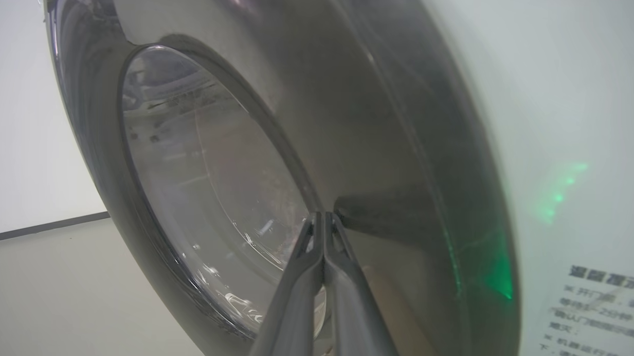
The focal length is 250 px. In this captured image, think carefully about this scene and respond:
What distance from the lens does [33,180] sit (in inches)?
38.20

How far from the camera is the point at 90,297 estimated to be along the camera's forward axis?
77.5 centimetres

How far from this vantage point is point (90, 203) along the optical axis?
3.939 ft

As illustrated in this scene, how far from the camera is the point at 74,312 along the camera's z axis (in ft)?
2.320
